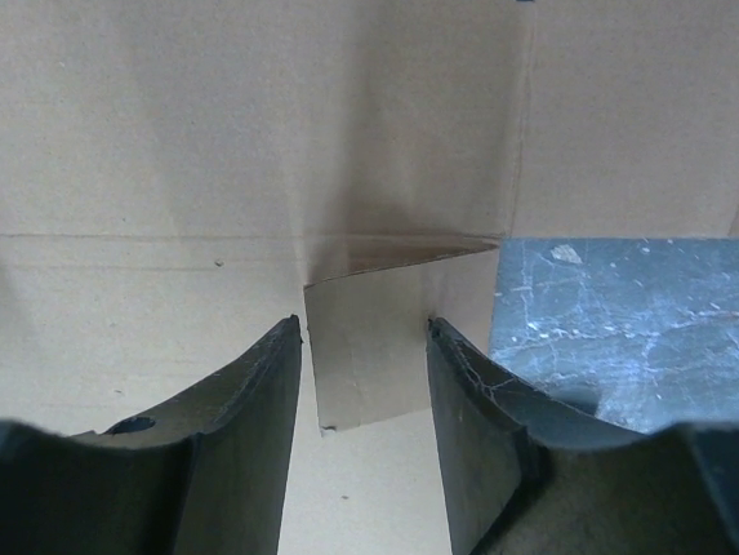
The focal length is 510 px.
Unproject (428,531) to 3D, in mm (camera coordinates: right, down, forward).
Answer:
(27, 113, 225)

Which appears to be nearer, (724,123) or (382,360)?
(724,123)

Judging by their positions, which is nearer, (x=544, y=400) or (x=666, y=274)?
(x=544, y=400)

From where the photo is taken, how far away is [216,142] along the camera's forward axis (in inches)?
5.33

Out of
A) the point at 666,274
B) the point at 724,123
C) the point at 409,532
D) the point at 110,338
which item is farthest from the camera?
the point at 409,532

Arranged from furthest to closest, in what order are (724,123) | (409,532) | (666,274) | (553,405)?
(409,532) > (666,274) > (724,123) > (553,405)

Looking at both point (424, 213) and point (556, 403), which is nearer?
point (556, 403)

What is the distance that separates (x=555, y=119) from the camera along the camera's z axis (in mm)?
125

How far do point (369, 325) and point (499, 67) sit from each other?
0.081 meters

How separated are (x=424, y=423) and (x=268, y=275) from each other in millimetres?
81

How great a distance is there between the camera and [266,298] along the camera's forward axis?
0.161 metres

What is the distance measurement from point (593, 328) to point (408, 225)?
6.9 centimetres

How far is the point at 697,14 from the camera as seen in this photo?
4.36 inches

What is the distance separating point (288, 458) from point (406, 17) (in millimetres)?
110

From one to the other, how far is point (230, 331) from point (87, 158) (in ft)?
0.222

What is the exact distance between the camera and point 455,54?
11.9 cm

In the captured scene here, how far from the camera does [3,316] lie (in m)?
0.175

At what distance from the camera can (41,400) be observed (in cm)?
19.8

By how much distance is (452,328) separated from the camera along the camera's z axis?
135 mm

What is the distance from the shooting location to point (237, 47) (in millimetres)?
122

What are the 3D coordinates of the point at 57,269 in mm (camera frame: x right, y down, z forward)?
(-101, -3, 162)

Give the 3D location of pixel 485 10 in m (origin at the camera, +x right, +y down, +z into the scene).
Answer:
(0.026, -0.061, 0.114)

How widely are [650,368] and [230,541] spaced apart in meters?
0.146
